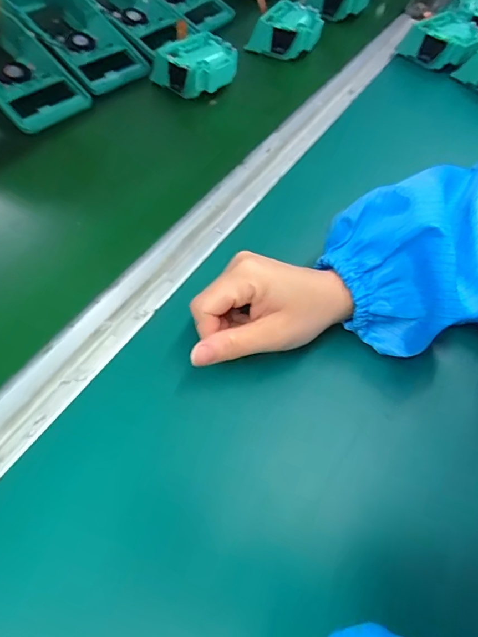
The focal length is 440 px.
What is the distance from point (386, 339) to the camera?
302 millimetres

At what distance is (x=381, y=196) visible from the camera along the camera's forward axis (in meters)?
0.295

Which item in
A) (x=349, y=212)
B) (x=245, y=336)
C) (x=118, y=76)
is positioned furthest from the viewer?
(x=118, y=76)

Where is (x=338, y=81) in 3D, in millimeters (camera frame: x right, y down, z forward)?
(117, -280, 498)

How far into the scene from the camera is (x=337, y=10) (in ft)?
1.911

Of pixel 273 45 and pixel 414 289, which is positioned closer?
pixel 414 289

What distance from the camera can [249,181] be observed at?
1.308 ft

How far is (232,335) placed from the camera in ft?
0.845

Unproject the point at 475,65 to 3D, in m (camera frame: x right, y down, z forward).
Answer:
(0.273, -0.293, 0.490)

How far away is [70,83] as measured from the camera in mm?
442

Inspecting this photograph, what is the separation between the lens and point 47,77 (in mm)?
440

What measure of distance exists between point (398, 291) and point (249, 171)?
19.7 cm

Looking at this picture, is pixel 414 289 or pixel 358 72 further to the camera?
pixel 358 72

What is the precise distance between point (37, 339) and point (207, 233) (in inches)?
23.75

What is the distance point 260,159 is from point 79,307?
552 millimetres

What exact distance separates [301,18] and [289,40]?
0.031 meters

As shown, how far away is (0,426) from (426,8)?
74.8 centimetres

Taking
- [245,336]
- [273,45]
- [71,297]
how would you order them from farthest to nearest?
[71,297]
[273,45]
[245,336]

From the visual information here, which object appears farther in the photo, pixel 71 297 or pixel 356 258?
pixel 71 297

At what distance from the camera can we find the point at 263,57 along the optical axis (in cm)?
52.9

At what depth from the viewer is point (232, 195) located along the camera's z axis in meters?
0.387

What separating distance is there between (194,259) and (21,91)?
0.898 ft

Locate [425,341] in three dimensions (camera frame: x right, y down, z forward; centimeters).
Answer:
(12.1, 1.4, 28.9)
